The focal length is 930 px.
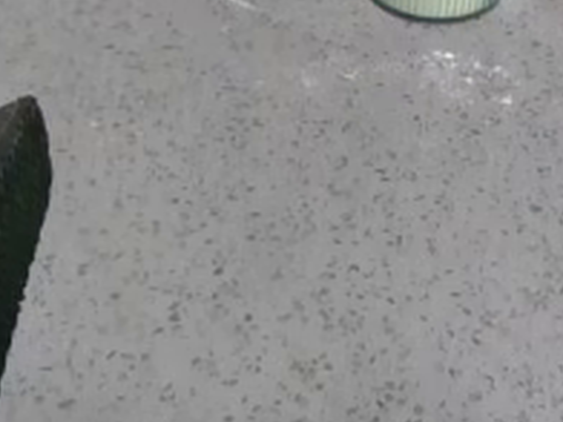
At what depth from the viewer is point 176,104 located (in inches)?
16.11

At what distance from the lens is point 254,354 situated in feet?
1.05

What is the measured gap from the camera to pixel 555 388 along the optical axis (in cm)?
30.7

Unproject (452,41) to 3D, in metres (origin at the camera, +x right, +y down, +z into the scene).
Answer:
(0.081, -0.080, 0.435)

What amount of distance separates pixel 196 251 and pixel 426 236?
87 mm

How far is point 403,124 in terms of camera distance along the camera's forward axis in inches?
15.59

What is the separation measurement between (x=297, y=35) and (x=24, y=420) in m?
0.22

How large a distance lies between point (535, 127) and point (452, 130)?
36 millimetres

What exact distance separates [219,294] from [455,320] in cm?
8.4

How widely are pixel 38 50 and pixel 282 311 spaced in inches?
7.57

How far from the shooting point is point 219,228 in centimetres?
36.0

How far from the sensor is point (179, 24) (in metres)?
0.45

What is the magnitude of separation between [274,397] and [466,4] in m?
0.23

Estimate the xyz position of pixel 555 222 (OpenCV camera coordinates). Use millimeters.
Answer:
(106, 4, 356)

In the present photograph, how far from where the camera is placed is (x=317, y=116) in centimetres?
40.2

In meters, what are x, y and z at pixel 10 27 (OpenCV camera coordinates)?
(-0.131, -0.090, 0.452)

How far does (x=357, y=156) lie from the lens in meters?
0.38

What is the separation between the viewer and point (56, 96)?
16.39 inches
